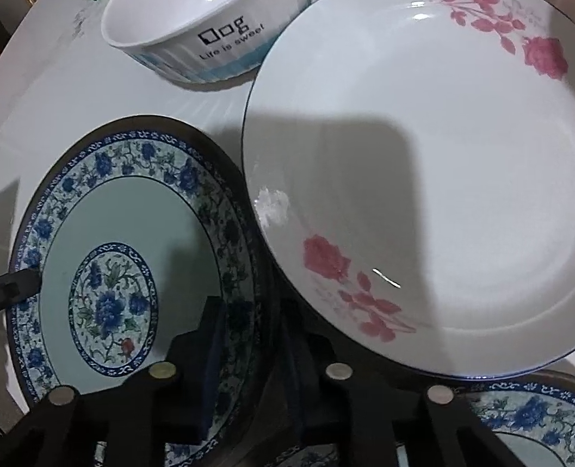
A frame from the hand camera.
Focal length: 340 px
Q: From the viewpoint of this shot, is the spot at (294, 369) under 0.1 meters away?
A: Yes
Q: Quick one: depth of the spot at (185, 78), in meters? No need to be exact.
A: 0.14 meters
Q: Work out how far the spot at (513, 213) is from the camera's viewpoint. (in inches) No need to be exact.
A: 4 inches
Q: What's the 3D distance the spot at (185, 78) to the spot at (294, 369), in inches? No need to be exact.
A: 5 inches
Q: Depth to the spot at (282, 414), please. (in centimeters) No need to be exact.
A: 12 centimeters
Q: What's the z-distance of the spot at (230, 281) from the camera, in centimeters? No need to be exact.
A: 13 centimeters
